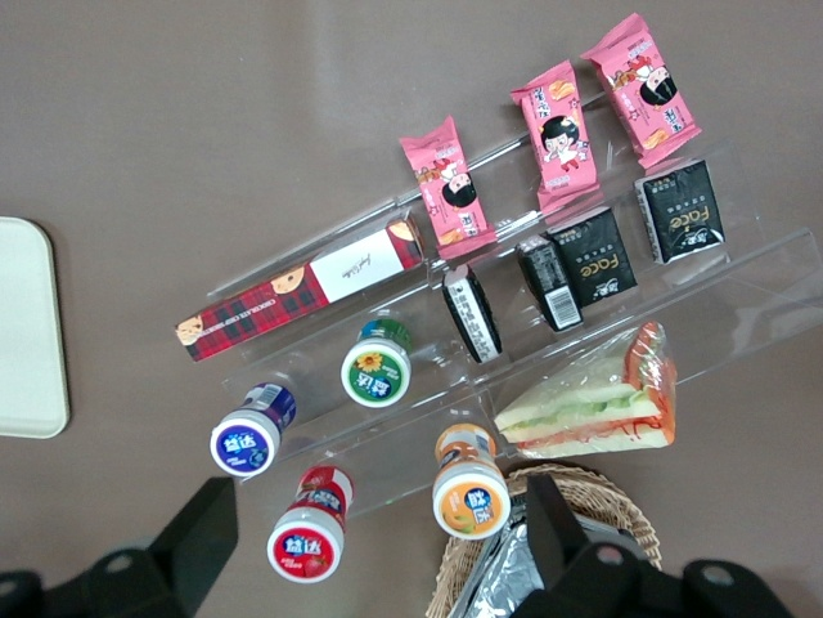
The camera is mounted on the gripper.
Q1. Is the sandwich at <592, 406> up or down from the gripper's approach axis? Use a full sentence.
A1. In the tool frame, the vertical direction toward the sandwich at <592, 406> is down.

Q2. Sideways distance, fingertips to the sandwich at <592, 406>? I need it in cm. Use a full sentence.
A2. The TCP must translate sideways to align with the sandwich at <592, 406>, by 12.6cm right.

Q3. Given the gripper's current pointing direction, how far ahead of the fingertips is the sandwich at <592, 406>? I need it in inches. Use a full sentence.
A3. Measured along the approach axis, the fingertips are short of the sandwich at <592, 406> by 6.9in.

